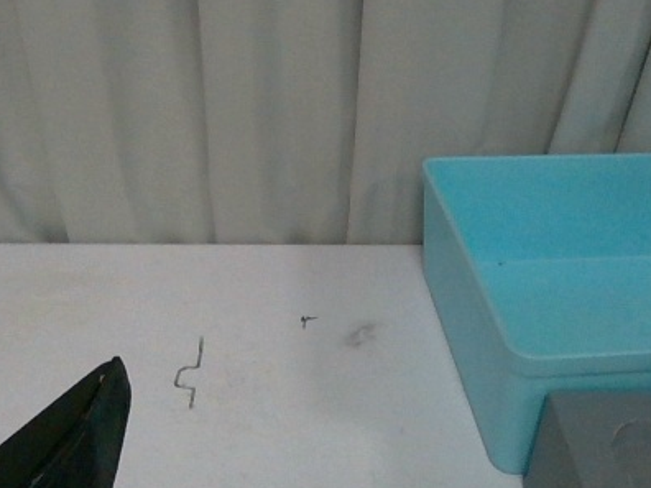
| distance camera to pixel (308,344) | 0.49 m |
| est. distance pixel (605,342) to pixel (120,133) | 0.41 m |
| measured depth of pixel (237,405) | 0.44 m |
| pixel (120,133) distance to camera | 0.52 m |
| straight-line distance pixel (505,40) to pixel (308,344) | 0.28 m |
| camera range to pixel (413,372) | 0.47 m |
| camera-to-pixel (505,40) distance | 0.50 m |
